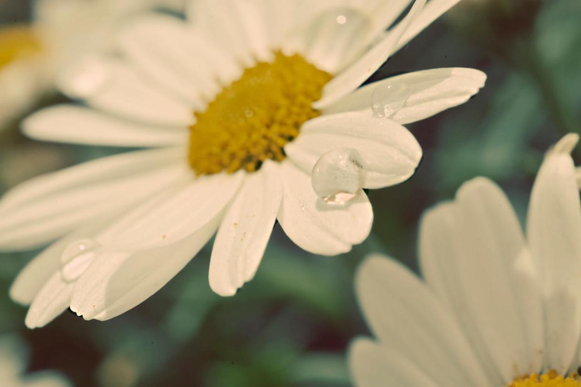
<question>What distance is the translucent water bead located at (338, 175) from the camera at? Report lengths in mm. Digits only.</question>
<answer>81</answer>
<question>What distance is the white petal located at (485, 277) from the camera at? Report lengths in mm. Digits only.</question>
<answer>82</answer>
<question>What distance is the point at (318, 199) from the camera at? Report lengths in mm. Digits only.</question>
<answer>83</answer>
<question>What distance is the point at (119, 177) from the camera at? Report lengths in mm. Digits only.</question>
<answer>107</answer>
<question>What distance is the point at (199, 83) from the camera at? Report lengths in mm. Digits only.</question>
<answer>118</answer>
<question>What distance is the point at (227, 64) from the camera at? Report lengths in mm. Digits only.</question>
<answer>116</answer>
